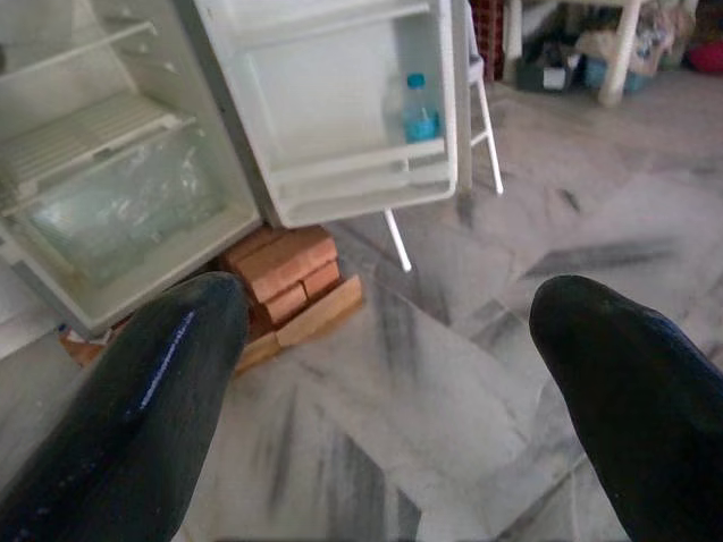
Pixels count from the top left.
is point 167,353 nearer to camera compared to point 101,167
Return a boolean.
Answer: True
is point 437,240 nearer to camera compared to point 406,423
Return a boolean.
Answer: False
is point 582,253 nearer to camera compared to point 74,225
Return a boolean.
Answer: False
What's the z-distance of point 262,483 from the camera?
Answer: 33.2 inches, roughly.
